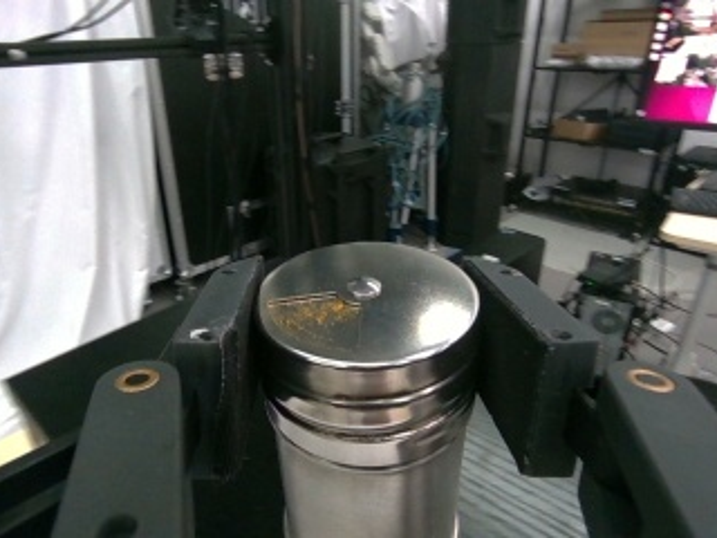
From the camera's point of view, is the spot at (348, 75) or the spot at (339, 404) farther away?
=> The spot at (348, 75).
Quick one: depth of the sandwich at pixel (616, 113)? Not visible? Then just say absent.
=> absent
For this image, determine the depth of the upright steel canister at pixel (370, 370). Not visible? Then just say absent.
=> Approx. 0.07 m.
